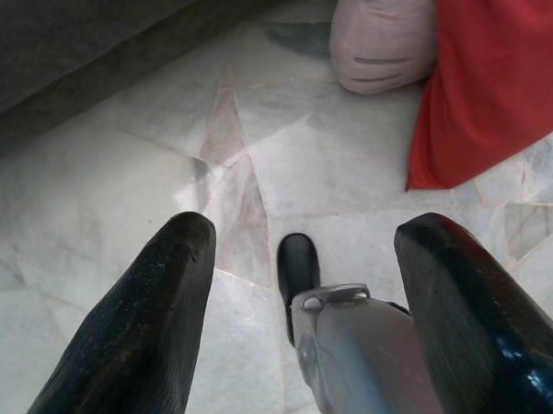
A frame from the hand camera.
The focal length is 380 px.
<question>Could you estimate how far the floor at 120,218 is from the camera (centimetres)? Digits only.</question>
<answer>65.9</answer>
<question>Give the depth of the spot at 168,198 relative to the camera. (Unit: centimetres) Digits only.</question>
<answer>66.1</answer>
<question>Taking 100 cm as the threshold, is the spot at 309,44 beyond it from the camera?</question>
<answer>no</answer>
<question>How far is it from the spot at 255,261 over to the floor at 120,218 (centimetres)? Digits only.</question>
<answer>24.9</answer>
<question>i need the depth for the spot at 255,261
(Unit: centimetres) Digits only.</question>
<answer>64.7</answer>
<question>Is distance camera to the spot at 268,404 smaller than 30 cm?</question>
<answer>no</answer>
